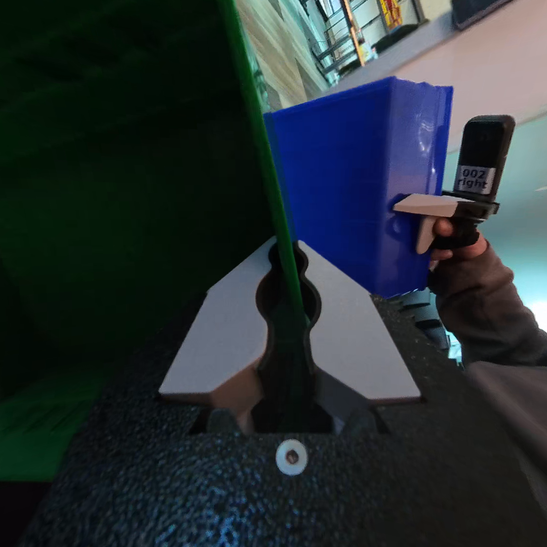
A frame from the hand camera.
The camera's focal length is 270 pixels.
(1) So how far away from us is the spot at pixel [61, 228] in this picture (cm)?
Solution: 22.4 centimetres.
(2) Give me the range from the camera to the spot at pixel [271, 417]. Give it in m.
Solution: Roughly 0.155 metres.
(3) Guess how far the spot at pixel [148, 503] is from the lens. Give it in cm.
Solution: I'd estimate 4.6 centimetres.
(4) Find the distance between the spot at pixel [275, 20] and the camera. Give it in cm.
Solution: 316.1 centimetres or so.
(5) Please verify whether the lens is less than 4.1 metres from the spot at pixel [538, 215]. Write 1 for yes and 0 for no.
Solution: 1
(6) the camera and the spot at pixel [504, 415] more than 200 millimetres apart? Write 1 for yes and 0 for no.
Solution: 1
